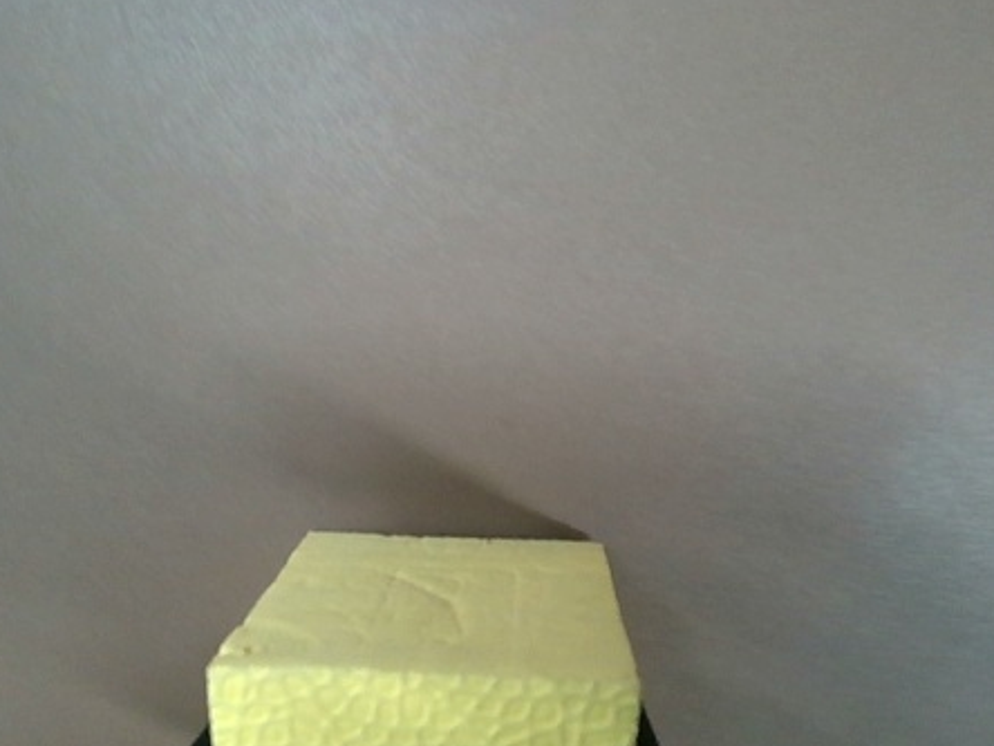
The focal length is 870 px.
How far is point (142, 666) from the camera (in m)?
0.187
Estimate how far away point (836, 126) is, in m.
0.167
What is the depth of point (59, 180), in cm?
17.1
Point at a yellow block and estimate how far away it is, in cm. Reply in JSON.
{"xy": [424, 700], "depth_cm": 11.5}
